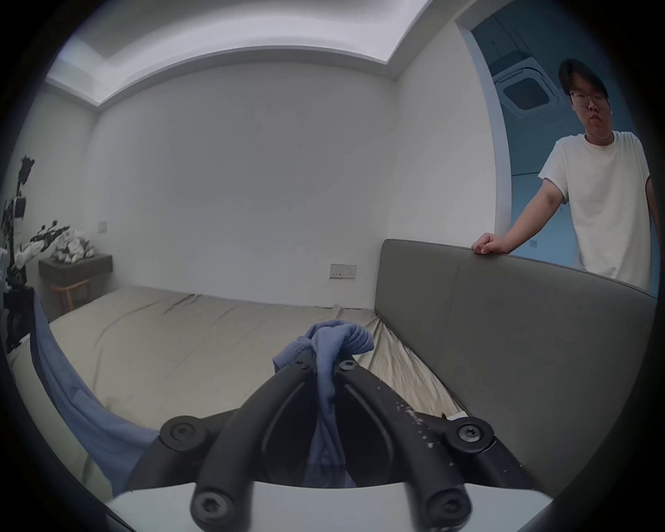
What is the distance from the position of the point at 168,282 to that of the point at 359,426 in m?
1.598

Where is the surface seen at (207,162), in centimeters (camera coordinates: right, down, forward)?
(-82.8, -69.0, 101.6)

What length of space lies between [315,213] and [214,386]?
1049mm

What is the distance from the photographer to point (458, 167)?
2.105 feet

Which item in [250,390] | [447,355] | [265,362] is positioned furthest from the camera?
[265,362]

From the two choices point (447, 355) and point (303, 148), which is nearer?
point (447, 355)

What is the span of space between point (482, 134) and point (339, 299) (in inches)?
48.04

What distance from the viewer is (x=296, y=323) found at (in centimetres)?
102.8

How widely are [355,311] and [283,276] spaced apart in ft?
1.737

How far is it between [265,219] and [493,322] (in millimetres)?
1223

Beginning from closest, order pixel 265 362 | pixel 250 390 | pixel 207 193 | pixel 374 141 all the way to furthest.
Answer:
pixel 250 390 < pixel 265 362 < pixel 207 193 < pixel 374 141

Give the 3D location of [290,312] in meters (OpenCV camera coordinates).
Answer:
(-0.257, 0.279, 1.147)

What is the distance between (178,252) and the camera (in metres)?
1.088

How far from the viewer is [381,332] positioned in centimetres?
100.9

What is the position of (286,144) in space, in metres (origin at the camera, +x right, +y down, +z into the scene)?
(-0.295, -0.781, 1.083)

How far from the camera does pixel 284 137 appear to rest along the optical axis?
107.1cm

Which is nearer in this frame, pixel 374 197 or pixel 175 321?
pixel 175 321

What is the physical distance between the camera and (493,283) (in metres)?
0.419

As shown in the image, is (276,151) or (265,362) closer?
(265,362)

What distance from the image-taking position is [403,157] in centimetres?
110.1

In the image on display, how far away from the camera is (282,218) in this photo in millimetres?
1170

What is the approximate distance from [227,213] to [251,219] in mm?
171

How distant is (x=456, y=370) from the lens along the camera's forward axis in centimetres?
50.9
